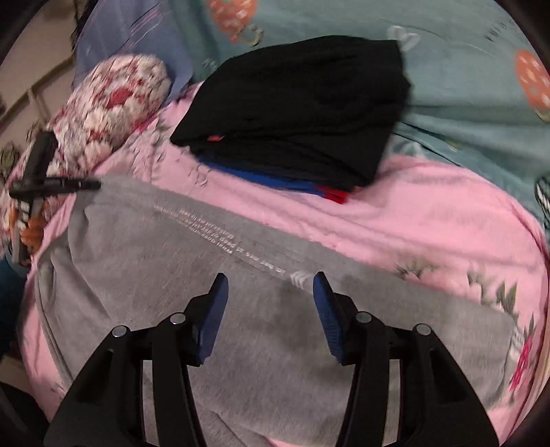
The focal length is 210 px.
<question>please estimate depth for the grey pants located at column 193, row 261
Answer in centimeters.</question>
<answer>19.3 cm</answer>
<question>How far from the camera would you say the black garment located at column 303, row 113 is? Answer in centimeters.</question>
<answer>16.0 cm</answer>
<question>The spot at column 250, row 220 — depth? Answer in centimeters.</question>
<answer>22.6 cm</answer>
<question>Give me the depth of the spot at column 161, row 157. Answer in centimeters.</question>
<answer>31.9 cm</answer>
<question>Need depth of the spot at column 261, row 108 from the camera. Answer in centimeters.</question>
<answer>17.9 cm</answer>
